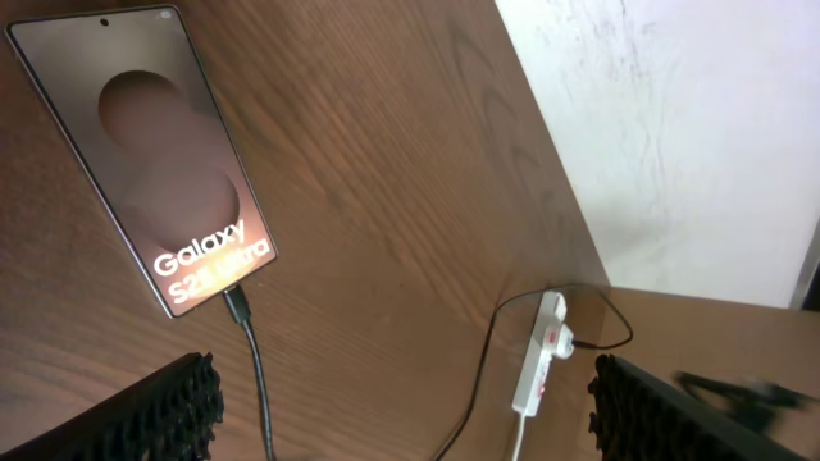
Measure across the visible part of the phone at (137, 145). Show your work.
Actual span ≈ 7.8 cm
Opposite edges: (87, 174), (215, 101)
Span in pixels = sqrt((215 - 87)^2 + (174 - 101)^2) = 147 px
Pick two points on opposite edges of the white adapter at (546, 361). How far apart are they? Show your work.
Actual span ≈ 19.6 cm
Opposite edges: (532, 415), (563, 299)
Span in pixels = sqrt((563 - 532)^2 + (415 - 299)^2) = 120 px
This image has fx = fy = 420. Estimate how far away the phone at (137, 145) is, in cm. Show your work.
Distance from the camera = focal length * actual span / span in pixels = 420 * 7.8 / 147 = 22.3 cm
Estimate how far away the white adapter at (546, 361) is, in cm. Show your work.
Distance from the camera = focal length * actual span / span in pixels = 420 * 19.6 / 120 = 68.6 cm
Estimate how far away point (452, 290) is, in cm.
49.3
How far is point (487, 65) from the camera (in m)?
0.51
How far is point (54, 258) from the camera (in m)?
0.20
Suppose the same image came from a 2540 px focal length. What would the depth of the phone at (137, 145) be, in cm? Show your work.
Distance from the camera = focal length * actual span / span in pixels = 2540 * 7.8 / 147 = 134.8 cm
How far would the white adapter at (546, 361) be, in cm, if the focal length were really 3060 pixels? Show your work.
Distance from the camera = focal length * actual span / span in pixels = 3060 * 19.6 / 120 = 499.8 cm
